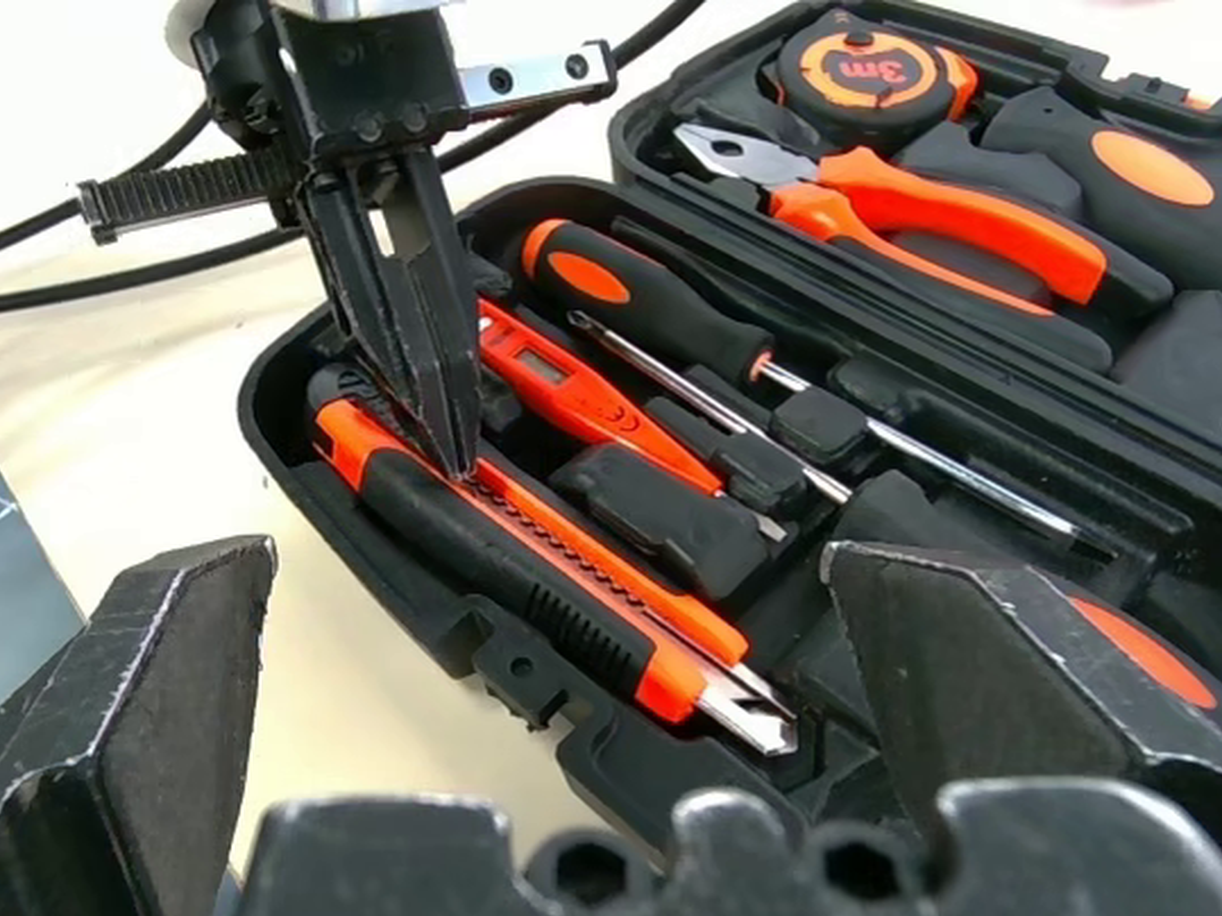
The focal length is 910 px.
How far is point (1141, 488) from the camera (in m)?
0.204
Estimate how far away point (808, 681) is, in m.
0.191
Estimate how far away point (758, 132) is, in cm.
29.9
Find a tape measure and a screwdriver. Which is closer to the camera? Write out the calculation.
Tape measure: at (869, 85), depth: about 29.8 cm
Screwdriver: at (642, 635), depth: about 19.5 cm
Comparison: 19.5 < 29.8
Closer to the camera: screwdriver
